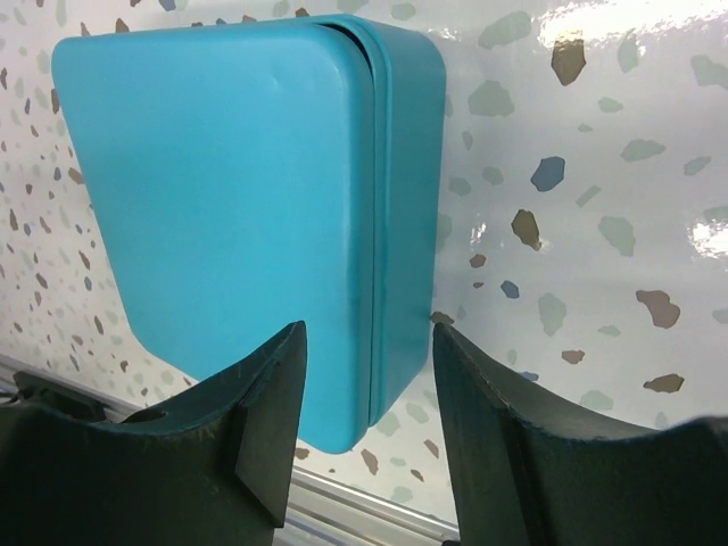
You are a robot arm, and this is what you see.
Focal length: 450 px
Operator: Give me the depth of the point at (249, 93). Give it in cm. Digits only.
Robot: 16.3
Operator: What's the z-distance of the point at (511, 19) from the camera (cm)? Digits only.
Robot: 17.7
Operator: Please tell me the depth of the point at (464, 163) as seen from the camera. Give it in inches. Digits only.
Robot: 8.1
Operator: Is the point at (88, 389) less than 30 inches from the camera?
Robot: Yep.
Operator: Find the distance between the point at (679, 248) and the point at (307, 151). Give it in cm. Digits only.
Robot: 14.8
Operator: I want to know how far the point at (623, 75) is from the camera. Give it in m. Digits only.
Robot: 0.164
